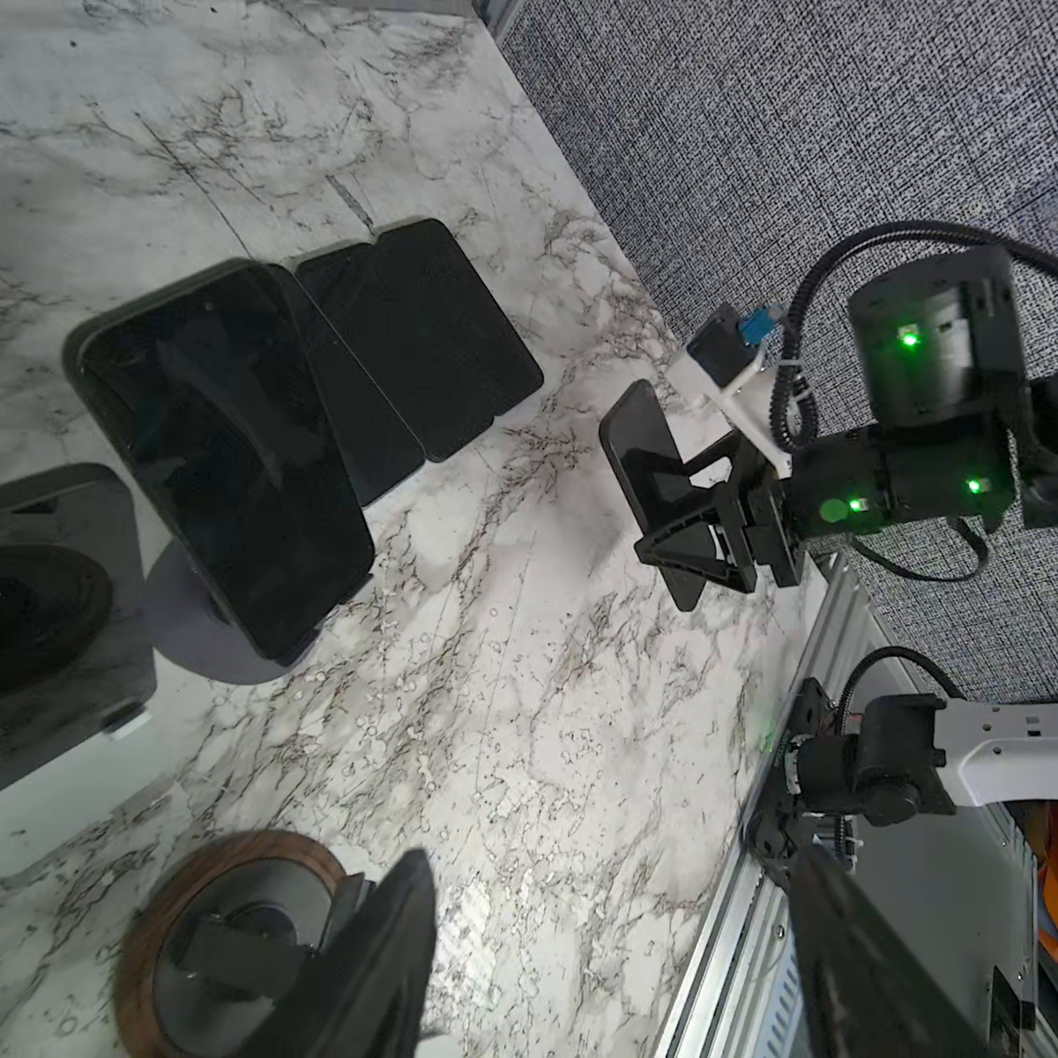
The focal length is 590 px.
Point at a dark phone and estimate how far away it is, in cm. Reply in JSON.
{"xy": [189, 368], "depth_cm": 19.1}
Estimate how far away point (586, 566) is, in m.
0.482
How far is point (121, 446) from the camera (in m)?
0.181
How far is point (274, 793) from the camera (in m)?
0.298
